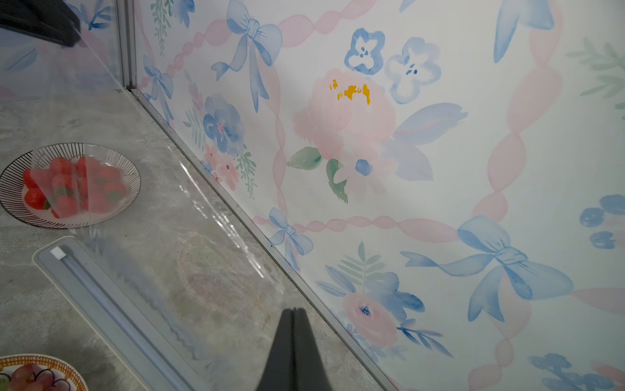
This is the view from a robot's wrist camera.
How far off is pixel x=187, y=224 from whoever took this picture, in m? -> 0.527 m.
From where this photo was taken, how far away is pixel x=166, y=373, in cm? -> 36.7 cm.
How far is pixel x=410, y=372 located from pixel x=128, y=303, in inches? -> 24.5 in.
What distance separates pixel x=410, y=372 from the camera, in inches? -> 20.4 in.
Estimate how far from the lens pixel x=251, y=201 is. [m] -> 0.616 m.
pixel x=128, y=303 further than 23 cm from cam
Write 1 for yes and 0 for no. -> 1
